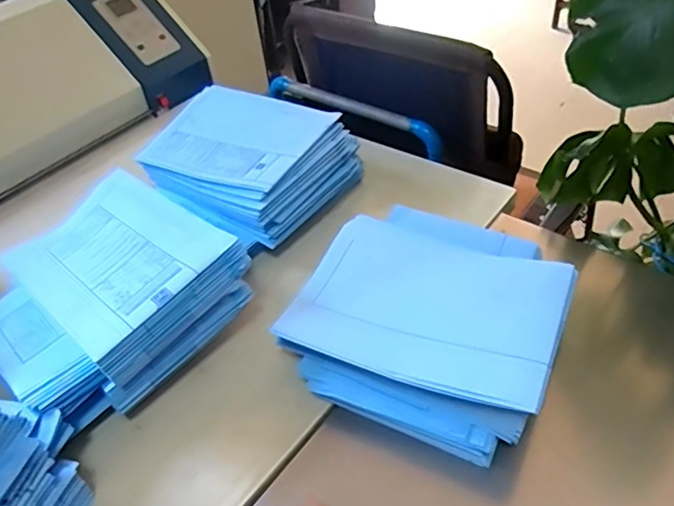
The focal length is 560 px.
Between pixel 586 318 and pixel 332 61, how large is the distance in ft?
2.378

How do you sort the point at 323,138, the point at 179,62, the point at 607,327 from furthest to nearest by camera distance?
1. the point at 179,62
2. the point at 607,327
3. the point at 323,138

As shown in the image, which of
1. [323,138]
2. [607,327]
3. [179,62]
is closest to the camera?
[323,138]

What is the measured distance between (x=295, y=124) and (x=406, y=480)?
57.0 centimetres

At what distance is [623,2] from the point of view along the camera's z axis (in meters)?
0.663

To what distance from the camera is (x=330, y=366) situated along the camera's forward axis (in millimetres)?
652

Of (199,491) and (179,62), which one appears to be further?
(179,62)

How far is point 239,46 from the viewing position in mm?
1310

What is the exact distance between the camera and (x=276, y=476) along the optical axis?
0.615m

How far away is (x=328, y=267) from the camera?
2.360 feet

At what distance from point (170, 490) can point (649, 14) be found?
0.767 meters

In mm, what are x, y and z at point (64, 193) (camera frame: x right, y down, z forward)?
(-540, -117, 1116)

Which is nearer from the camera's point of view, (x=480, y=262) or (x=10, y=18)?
(x=480, y=262)

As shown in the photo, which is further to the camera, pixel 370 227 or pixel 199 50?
pixel 199 50

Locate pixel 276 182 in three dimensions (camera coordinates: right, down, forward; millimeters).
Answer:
(-88, -102, 815)

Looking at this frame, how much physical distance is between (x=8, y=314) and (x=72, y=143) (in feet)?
1.702

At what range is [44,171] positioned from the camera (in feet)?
3.631

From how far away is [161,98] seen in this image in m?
1.235

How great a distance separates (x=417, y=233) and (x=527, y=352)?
0.240 meters

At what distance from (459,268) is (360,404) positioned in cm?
20.3

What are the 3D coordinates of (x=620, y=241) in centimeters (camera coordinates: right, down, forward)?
(53.0, -2.2, 104.8)

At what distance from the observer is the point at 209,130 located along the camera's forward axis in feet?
3.131

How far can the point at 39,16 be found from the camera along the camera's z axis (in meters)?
1.164
